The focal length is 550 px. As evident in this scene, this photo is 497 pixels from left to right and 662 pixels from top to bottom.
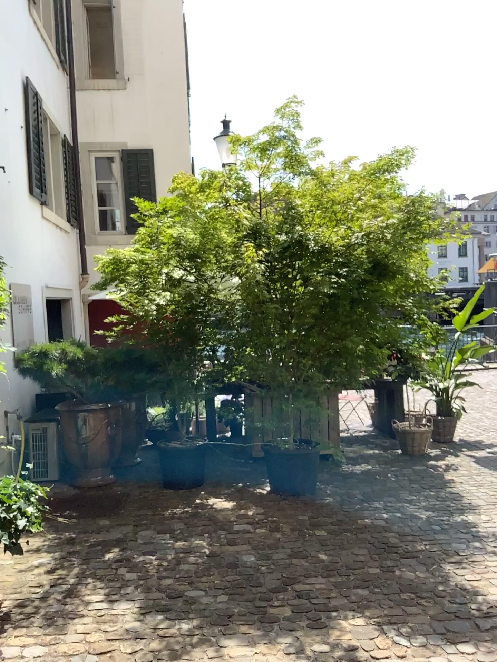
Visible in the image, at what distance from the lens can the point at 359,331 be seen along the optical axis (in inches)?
185

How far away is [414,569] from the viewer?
10.6 ft

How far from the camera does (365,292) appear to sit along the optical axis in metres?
4.68

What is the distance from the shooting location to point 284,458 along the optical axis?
188 inches

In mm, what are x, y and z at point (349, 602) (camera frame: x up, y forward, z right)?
(-1405, 2834, 513)

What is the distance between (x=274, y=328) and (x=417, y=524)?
6.03 feet

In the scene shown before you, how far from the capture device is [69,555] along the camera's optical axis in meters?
3.52

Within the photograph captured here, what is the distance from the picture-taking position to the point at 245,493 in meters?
4.78

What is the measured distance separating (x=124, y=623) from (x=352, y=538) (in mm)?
1648

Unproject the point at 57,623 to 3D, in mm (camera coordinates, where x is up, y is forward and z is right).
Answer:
(-1440, 2701, -942)

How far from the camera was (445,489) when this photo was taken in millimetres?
4754

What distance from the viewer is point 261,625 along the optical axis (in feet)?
8.59

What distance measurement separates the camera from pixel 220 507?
14.5ft

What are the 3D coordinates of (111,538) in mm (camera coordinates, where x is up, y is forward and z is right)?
(-1447, 3824, -957)

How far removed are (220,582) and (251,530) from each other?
0.81 meters
